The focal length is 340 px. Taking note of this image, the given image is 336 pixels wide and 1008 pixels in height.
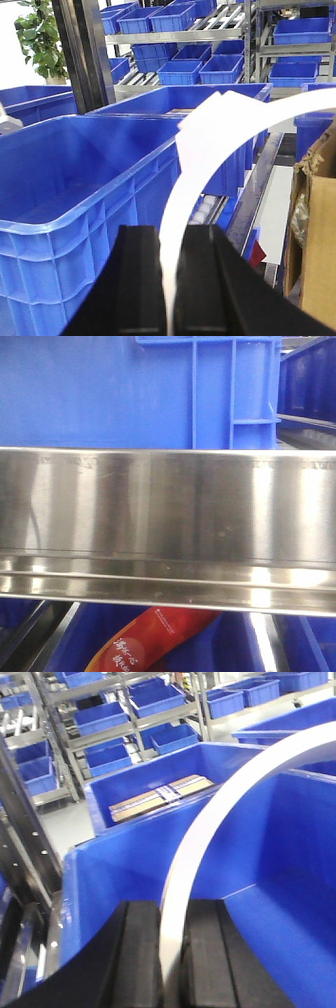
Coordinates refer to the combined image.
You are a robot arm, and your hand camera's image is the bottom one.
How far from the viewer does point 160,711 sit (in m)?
2.767

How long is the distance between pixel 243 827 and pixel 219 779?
374 millimetres

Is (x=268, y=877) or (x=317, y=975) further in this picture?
(x=268, y=877)

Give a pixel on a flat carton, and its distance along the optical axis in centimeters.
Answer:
[159, 798], 83.0 centimeters

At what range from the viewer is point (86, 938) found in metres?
0.297

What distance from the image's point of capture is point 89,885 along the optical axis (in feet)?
1.430

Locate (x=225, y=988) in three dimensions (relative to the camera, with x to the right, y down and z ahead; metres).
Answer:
(0.012, 0.031, 0.073)

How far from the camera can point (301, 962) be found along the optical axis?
38.0 centimetres

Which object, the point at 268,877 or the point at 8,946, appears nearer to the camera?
the point at 268,877

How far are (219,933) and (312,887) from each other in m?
0.425

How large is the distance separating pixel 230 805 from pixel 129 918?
0.146 ft

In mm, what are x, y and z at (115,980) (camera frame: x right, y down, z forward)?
(-12, 31, 78)

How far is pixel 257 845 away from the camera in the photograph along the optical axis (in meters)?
0.515

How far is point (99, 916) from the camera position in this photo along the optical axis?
0.427 m

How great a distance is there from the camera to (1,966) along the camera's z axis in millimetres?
581

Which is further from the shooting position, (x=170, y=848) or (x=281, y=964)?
(x=170, y=848)

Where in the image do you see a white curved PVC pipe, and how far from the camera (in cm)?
[229,790], 10.4 cm

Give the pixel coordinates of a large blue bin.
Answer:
(327, 832)

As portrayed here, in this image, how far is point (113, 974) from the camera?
7.7 cm

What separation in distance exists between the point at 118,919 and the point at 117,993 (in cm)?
2.5
